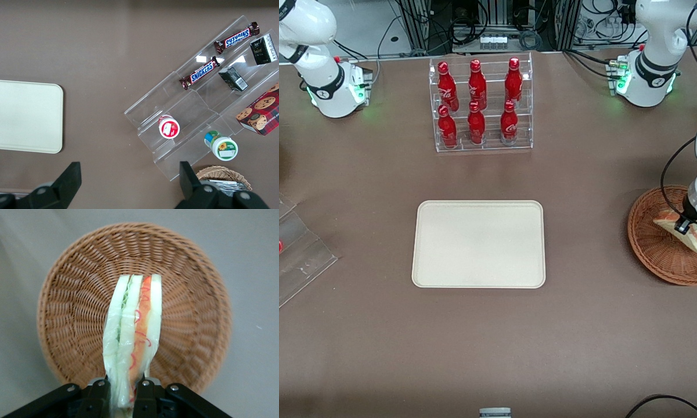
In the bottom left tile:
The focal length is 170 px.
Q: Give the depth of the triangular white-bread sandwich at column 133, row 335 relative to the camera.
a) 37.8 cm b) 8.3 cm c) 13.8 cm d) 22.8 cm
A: c
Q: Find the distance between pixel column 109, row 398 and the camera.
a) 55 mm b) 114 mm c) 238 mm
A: b
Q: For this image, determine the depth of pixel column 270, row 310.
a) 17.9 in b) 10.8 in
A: b
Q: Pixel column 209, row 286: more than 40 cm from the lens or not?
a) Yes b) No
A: b
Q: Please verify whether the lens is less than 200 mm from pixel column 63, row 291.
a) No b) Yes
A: a
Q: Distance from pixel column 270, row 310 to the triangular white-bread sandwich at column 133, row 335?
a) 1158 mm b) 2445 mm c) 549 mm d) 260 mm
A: d
